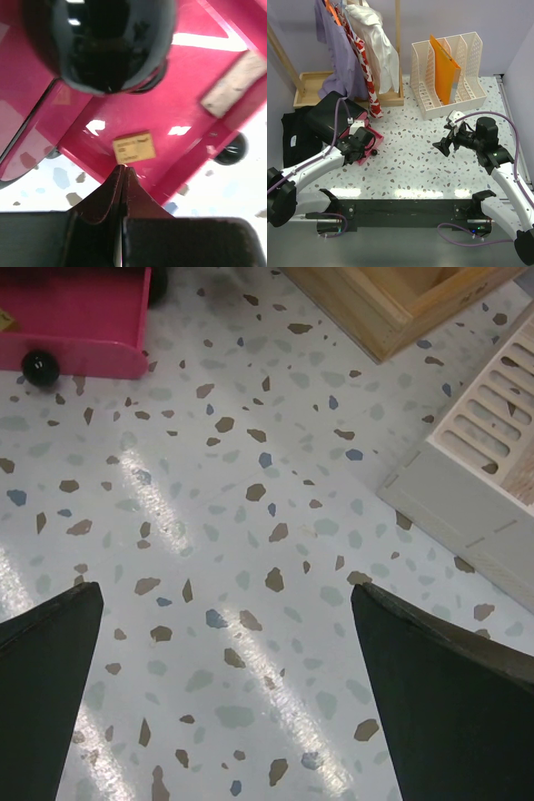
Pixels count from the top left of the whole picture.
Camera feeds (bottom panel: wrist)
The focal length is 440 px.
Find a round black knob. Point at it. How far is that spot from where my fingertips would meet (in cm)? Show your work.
Where the fingertips would meet: pixel (225, 593), depth ≈ 14.9 cm
Round black knob: pixel (39, 367), depth ≈ 36.0 cm
Ahead = object depth - fingertip depth = 36.0 - 14.9 = 21.1 cm
Right of the fingertips ≈ -15.6 cm
Down from the fingertips ≈ -16.3 cm
Total distance = sqrt(ahead^2 + right^2 + down^2) = sqrt(21.1^2 + (-15.6)^2 + (-16.3)^2) = 30.9 cm
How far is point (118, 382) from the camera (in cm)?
40.0
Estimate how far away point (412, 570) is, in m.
0.361
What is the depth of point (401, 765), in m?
0.110
